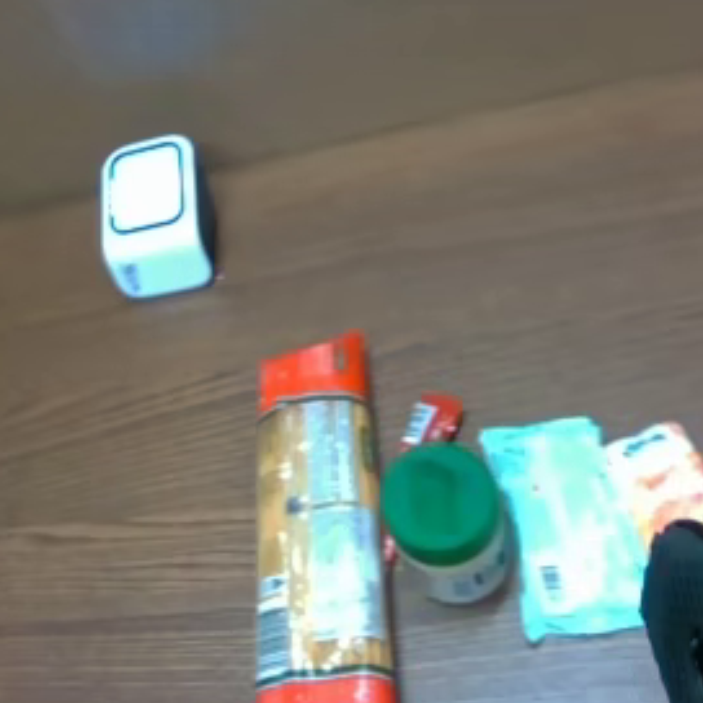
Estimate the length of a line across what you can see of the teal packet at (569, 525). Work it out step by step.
Actual span ≈ 12.5 cm
Edge pixels: (545, 421), (595, 635)
Span in pixels = √((595 − 545)² + (635 − 421)²) = 220 px
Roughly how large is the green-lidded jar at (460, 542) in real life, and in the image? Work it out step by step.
Actual span ≈ 9.1 cm
Edge pixels: (414, 451), (486, 594)
Span in pixels = √((486 − 414)² + (594 − 451)²) = 160 px
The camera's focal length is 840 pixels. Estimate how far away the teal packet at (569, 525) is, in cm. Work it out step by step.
Distance = focal length × actual span ÷ span in pixels = 840 × 12.5 ÷ 220 = 47.7 cm
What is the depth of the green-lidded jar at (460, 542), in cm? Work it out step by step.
Distance = focal length × actual span ÷ span in pixels = 840 × 9.1 ÷ 160 = 47.8 cm
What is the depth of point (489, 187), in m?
0.720
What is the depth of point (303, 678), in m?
0.474
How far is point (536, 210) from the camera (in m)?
0.686
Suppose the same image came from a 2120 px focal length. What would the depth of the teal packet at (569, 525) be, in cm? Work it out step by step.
Distance = focal length × actual span ÷ span in pixels = 2120 × 12.5 ÷ 220 = 120.5 cm
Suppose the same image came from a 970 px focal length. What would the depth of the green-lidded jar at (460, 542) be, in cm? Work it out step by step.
Distance = focal length × actual span ÷ span in pixels = 970 × 9.1 ÷ 160 = 55.2 cm
